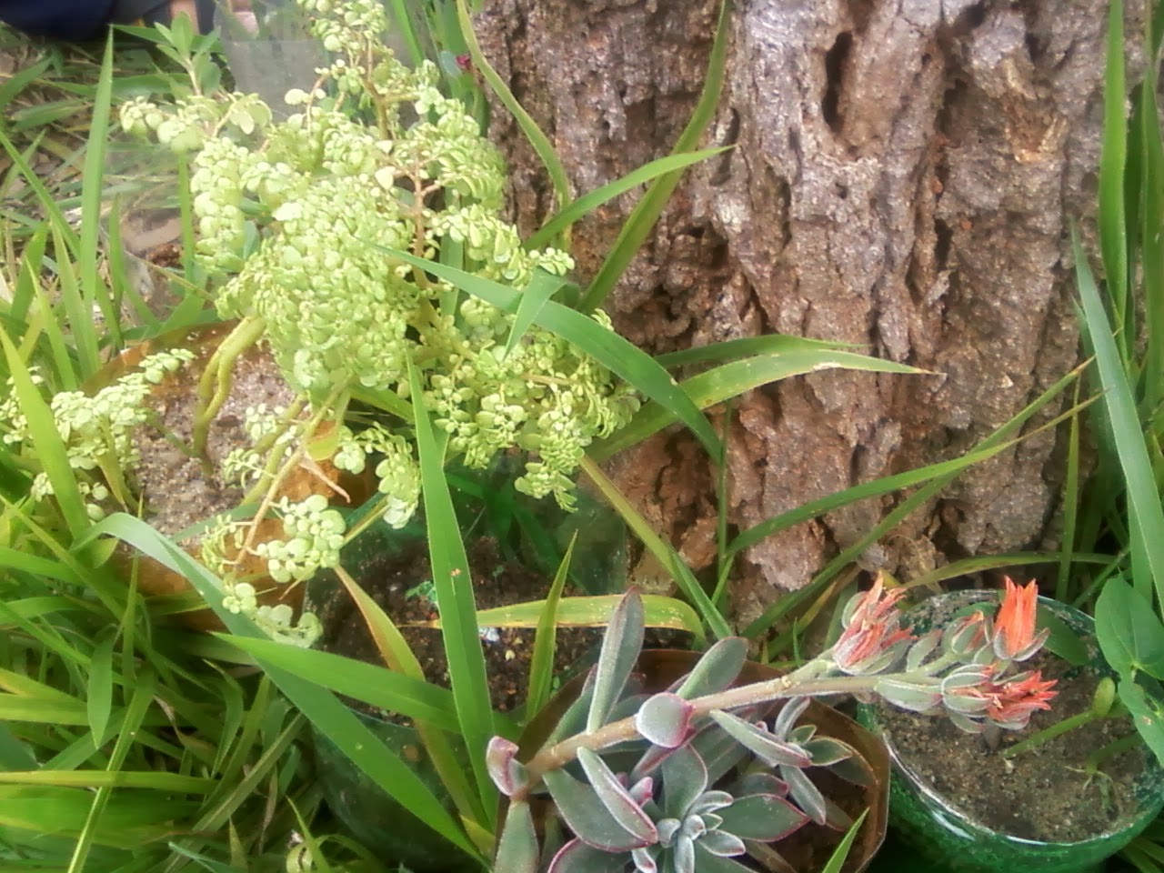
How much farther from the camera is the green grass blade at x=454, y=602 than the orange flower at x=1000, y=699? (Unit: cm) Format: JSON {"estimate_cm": 6.8}
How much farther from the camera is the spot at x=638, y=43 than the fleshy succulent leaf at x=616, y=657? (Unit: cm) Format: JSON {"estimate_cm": 8.7}
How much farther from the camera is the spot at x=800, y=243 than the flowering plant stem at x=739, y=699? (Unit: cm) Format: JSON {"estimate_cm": 11.0}
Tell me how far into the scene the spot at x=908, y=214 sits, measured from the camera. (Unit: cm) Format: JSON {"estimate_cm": 53.5}
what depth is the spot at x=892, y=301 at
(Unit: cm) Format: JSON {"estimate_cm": 56.0}
